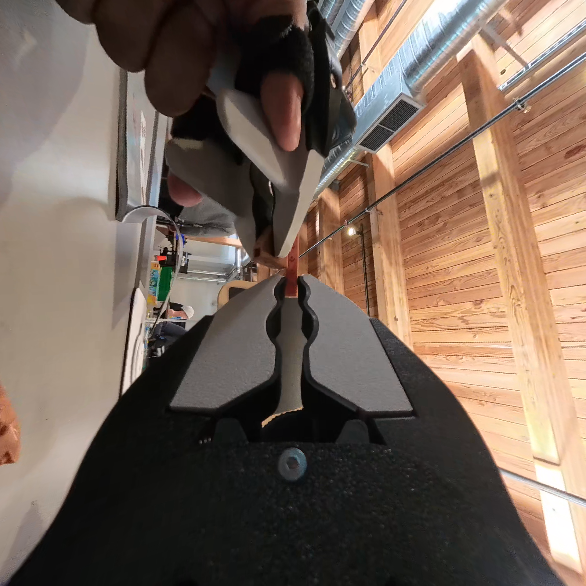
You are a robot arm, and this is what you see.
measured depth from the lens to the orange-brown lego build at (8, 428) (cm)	8.3
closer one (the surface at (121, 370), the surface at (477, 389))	surface at (121, 370)
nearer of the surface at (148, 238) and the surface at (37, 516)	surface at (37, 516)
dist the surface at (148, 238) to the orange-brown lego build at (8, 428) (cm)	46.6
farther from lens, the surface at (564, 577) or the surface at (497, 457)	surface at (497, 457)
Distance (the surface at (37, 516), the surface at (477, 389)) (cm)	291.7
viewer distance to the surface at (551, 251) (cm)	189.1
